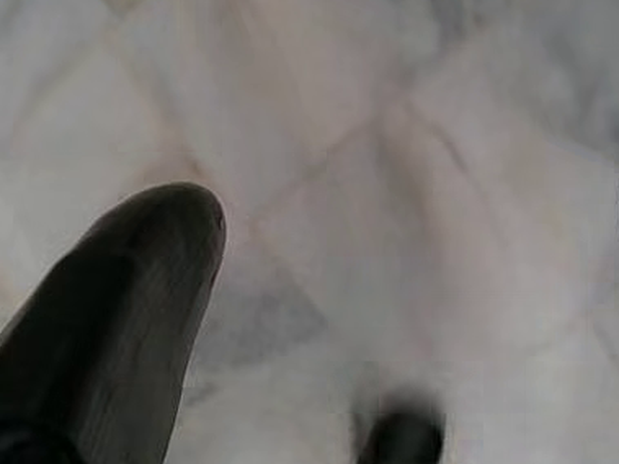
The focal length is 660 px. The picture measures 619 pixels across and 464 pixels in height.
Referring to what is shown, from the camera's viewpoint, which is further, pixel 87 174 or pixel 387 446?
pixel 87 174

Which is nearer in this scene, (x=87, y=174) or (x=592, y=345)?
(x=592, y=345)

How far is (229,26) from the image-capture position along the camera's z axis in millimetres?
699

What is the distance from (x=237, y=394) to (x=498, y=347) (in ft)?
0.86

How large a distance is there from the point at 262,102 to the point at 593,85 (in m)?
0.33

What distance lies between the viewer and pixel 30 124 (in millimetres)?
726

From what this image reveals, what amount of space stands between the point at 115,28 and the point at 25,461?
2.374 ft

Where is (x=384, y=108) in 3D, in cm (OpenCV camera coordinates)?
(7.7, -12.5, 66.9)

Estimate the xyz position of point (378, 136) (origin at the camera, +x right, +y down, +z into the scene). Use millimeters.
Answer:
(70, -97, 667)

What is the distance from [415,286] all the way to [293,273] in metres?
0.12

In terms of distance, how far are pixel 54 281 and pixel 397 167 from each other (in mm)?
601

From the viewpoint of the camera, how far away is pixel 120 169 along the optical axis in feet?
2.30

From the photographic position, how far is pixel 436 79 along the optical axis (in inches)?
26.14

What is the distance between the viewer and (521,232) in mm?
637

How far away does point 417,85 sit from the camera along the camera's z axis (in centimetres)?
66.6

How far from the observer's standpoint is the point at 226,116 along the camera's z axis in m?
0.69

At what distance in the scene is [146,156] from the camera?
698 millimetres

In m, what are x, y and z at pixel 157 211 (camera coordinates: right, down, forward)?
(-0.020, -0.003, 0.089)

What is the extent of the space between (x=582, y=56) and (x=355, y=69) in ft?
0.75

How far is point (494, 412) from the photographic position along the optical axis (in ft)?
2.07
